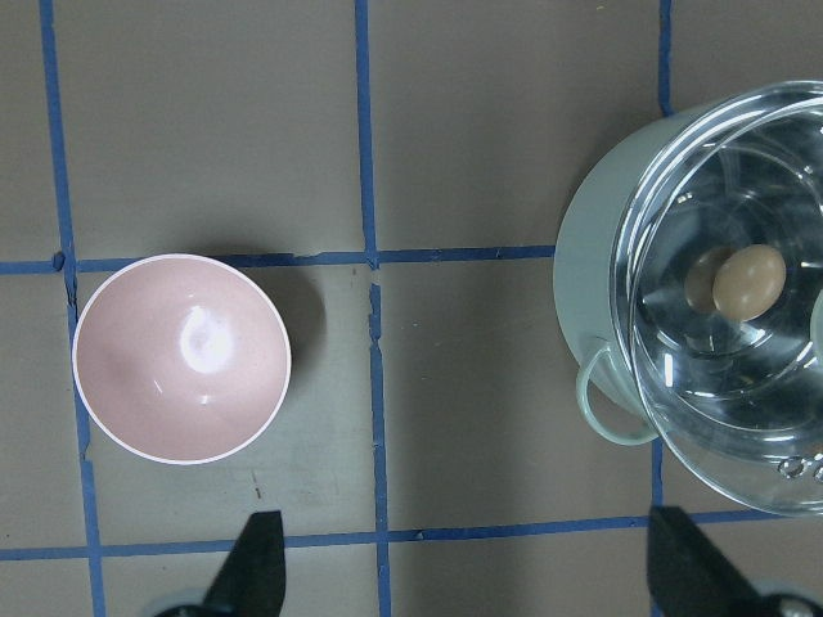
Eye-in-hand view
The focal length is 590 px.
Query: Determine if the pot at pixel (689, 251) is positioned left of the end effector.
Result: No
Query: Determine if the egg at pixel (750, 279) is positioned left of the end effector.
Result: No
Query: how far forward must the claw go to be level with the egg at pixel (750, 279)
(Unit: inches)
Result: 10.5
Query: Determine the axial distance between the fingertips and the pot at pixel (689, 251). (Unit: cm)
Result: 30.8
